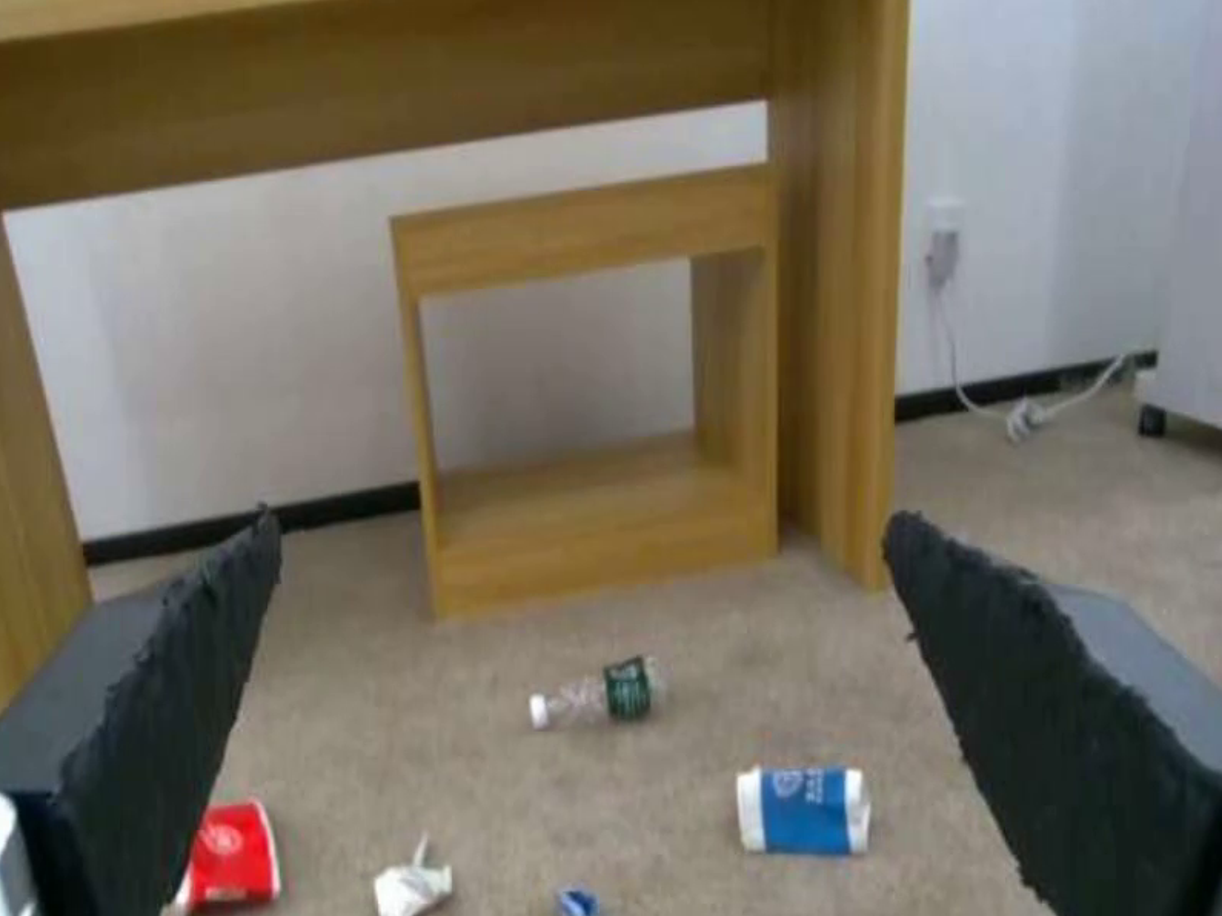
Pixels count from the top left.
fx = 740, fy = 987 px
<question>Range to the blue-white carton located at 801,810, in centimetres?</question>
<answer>70.3cm or so.</answer>
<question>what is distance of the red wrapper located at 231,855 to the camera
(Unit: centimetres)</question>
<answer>75.2cm.</answer>
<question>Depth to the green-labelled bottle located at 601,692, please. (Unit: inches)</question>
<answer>35.9in, roughly.</answer>
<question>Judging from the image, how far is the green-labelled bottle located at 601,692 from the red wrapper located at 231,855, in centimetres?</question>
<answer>About 43.9cm apart.</answer>
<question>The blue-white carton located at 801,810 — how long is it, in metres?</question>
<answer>around 0.124m</answer>
